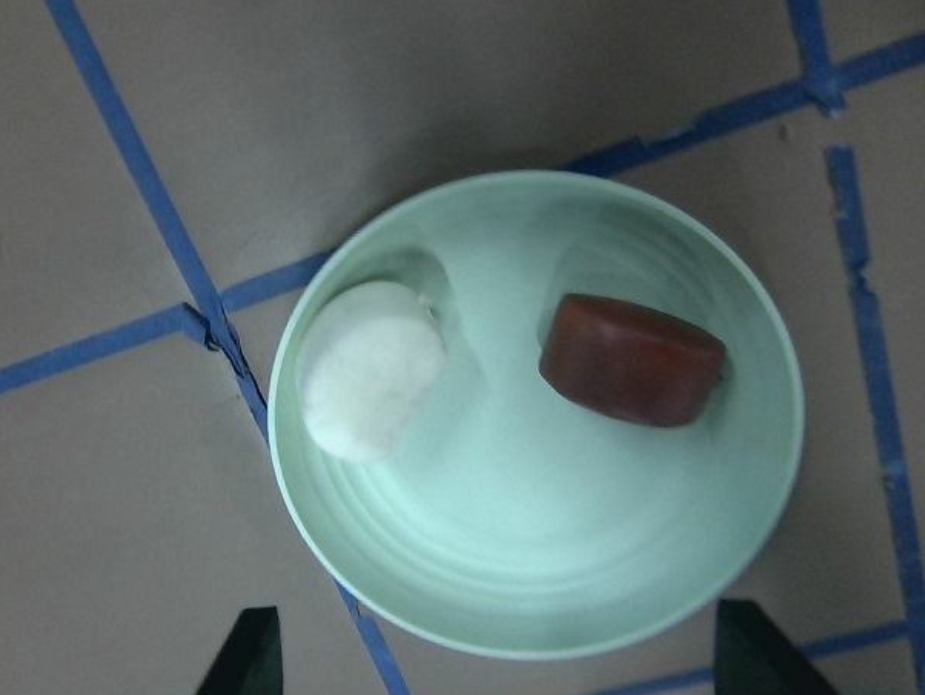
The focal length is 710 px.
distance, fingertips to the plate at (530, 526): 127 millimetres
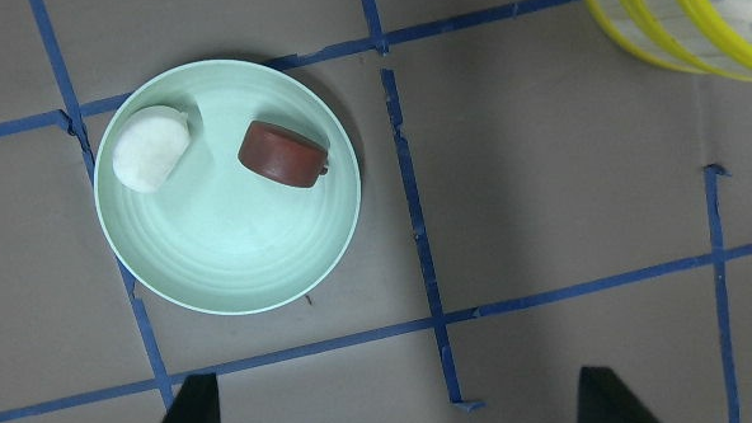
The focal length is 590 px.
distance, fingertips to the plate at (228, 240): 316 millimetres
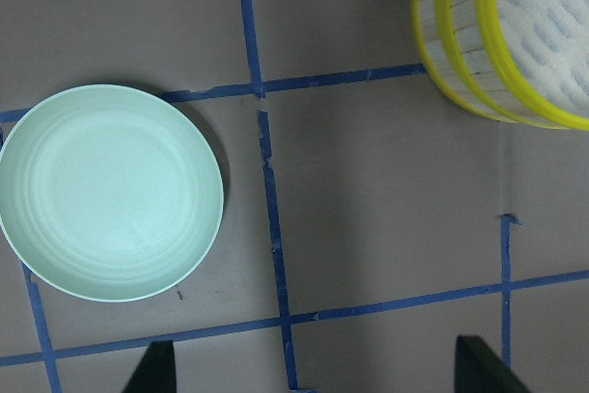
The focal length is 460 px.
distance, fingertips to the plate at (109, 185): 330 millimetres
